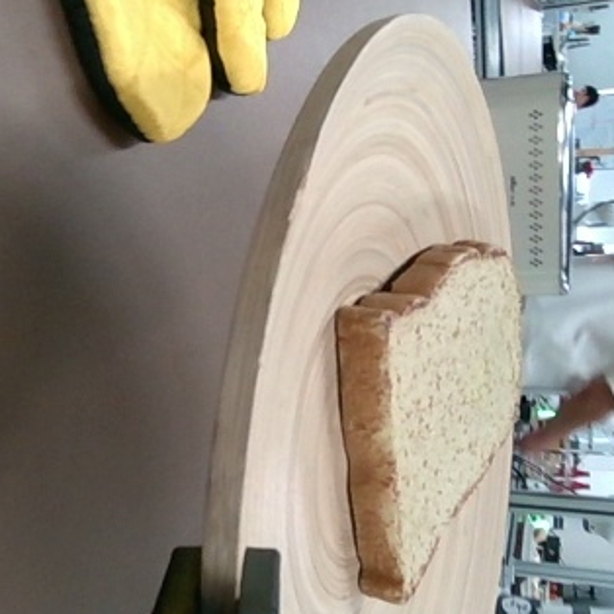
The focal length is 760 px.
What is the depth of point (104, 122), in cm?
32.0
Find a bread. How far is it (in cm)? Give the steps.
Location: (427, 345)
Opposite edges: (423, 251), (440, 534)
Span in the image = sqrt((440 - 423)^2 + (534 - 251)^2) = 284 px
Real span ≈ 11.0 cm
Distance from the camera = focal length * real span / span in the image = 760 * 11.0 / 284 = 29.4 cm
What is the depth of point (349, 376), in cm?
25.3
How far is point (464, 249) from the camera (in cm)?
29.6
